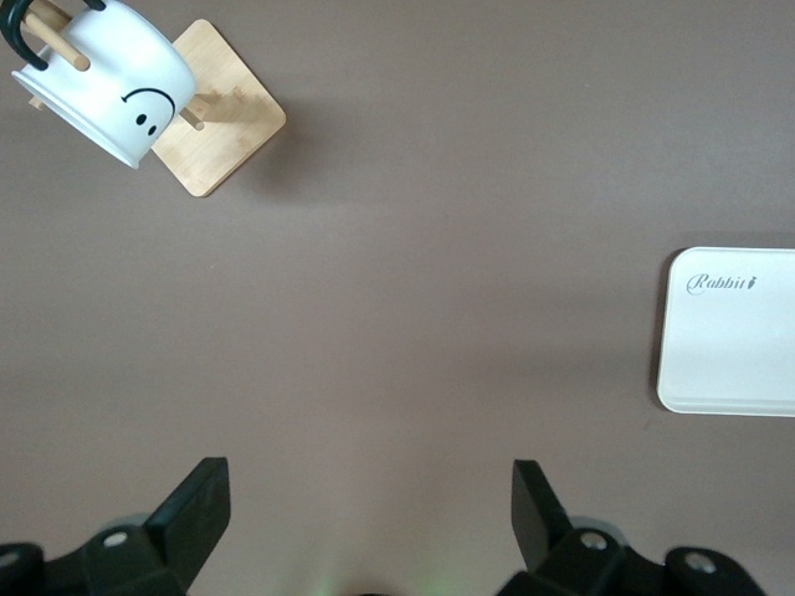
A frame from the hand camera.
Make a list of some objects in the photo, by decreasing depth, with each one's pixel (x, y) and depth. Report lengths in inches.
- white plastic box: [728, 348]; 24.9 in
- wooden mug rack: [231, 114]; 23.8 in
- white mug: [134, 83]; 13.5 in

